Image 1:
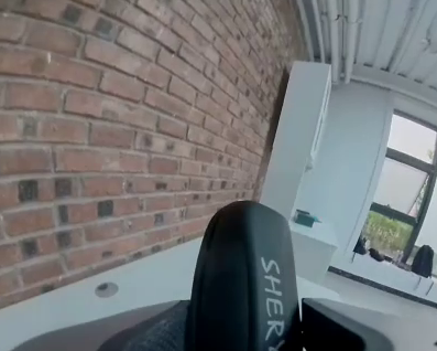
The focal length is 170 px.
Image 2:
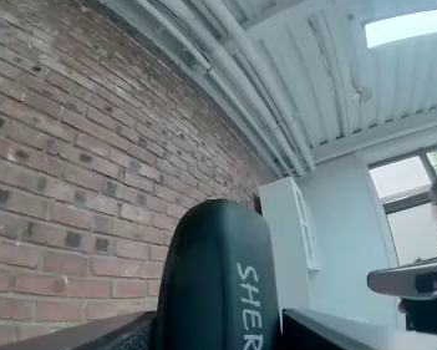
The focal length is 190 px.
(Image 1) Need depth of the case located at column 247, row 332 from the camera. 58 millimetres
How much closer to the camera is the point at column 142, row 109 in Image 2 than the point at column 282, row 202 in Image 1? 233 millimetres
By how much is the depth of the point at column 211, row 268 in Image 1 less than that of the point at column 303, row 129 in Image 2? 2182 millimetres
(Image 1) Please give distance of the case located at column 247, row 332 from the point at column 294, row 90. 1270 millimetres
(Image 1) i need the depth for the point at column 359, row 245 1581 millimetres
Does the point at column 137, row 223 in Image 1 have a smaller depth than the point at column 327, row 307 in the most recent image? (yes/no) yes
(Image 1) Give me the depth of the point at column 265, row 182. 1098 millimetres
